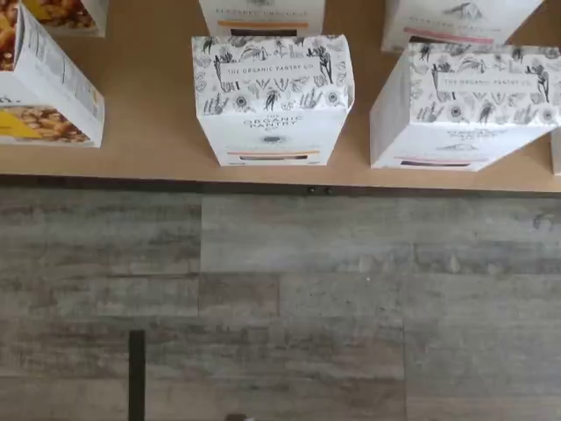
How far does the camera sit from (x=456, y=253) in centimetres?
65.4

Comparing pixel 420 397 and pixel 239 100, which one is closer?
pixel 239 100

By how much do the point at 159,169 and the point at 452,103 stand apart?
1.065ft

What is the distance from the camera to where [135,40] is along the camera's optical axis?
0.607 m

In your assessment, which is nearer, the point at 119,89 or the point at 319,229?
the point at 119,89

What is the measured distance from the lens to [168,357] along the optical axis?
63.2 centimetres

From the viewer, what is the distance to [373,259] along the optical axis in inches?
25.65

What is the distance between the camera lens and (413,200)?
663 mm

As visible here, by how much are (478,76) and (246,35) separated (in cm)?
26.0

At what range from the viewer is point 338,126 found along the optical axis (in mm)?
456

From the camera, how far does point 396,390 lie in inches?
24.80

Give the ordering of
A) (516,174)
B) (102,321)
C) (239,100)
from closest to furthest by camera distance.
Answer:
(239,100)
(516,174)
(102,321)

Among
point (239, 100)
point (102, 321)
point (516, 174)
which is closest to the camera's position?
point (239, 100)

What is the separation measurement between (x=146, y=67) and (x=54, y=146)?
0.134 m

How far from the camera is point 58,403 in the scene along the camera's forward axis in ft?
2.046

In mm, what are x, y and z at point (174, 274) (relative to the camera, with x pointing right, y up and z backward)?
(-138, -67, -645)

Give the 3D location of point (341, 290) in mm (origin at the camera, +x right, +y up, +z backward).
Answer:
(66, -86, -645)

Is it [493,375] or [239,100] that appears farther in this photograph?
[493,375]

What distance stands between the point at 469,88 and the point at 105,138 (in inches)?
15.23

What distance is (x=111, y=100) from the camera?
0.596 metres

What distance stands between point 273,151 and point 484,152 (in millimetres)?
200

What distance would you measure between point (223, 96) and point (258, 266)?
0.284 meters

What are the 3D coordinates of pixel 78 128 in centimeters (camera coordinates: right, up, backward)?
(-20.5, 9.0, -52.1)
